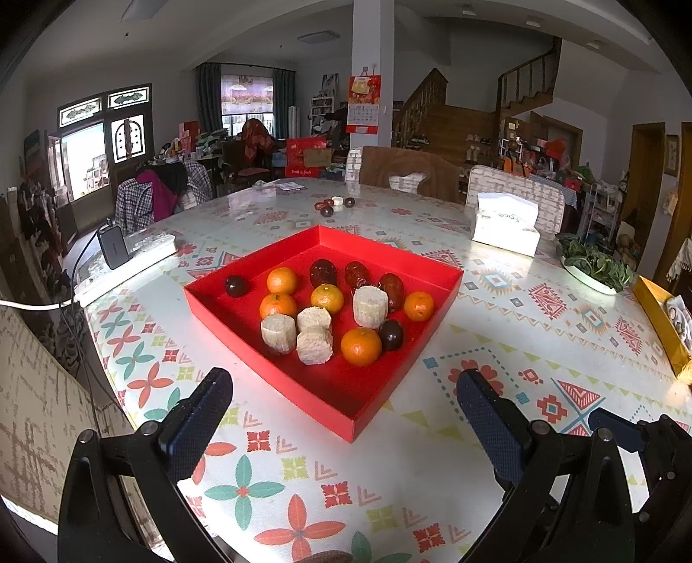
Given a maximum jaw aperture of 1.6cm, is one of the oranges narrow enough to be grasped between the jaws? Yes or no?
No
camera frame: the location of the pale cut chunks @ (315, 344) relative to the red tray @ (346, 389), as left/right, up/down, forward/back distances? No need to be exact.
3cm to the left, then 3cm up, then 1cm forward
